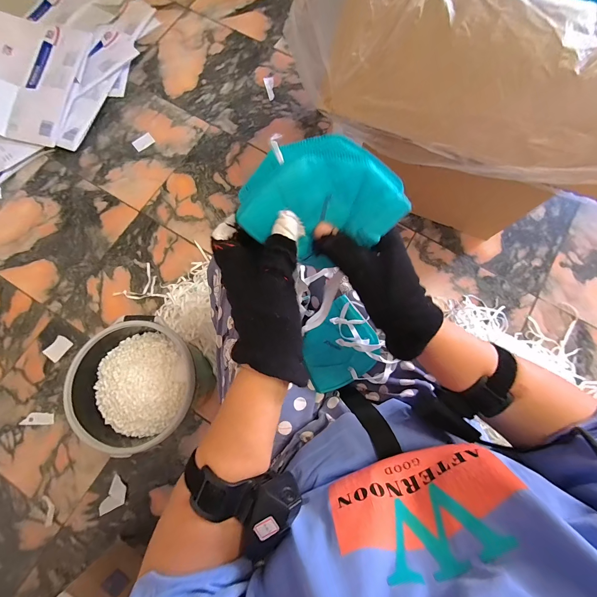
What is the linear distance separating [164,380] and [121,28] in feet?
4.309

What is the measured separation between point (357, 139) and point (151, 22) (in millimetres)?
1155

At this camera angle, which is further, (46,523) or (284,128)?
(284,128)

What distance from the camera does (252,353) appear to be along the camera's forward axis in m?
0.231

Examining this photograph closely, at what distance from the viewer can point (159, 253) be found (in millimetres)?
895

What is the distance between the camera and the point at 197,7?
1128 mm

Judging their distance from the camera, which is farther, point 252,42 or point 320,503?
point 252,42

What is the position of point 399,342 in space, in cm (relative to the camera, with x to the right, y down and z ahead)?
(9.9, 4.3, 28.0)

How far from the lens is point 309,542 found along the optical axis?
225mm

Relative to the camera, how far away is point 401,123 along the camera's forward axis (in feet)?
1.566

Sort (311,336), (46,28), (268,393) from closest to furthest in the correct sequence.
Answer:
(268,393) → (311,336) → (46,28)

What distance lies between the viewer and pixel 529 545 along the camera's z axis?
0.181 m

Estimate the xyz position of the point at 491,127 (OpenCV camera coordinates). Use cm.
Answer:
(29.5, -26.2, 43.4)

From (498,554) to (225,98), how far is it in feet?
4.236

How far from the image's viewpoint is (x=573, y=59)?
359mm

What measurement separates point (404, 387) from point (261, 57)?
1.262m

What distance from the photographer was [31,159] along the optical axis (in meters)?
0.961

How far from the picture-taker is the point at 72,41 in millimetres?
1000

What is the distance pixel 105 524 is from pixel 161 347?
0.524 meters

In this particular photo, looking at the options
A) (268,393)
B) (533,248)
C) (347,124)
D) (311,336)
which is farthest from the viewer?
(533,248)

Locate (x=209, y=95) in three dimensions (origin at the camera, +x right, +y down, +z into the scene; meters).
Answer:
(-0.325, -0.738, 1.033)

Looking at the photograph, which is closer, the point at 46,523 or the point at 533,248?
the point at 46,523

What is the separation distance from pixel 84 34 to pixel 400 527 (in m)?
1.596
